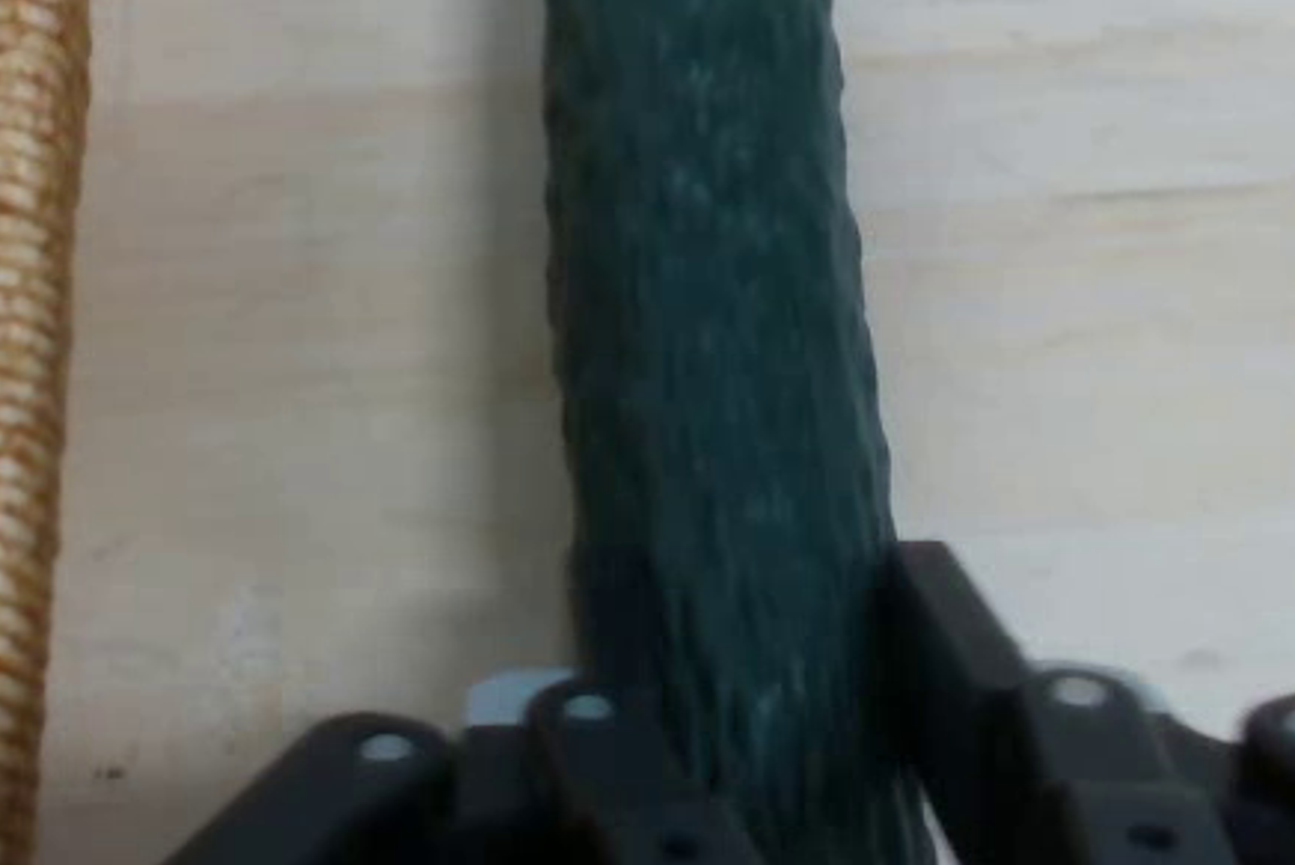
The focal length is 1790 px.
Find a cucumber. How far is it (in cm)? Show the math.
Location: (726, 453)
Opposite edges: (557, 348), (861, 315)
Span in pixels = sqrt((861 - 557)**2 + (348 - 315)**2) = 306 px
Real span ~ 3.4 cm
Distance = focal length * real span / span in pixels = 1790 * 3.4 / 306 = 19.9 cm
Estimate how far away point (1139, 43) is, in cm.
26.6
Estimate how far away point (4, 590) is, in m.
0.17
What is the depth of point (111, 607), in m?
0.24
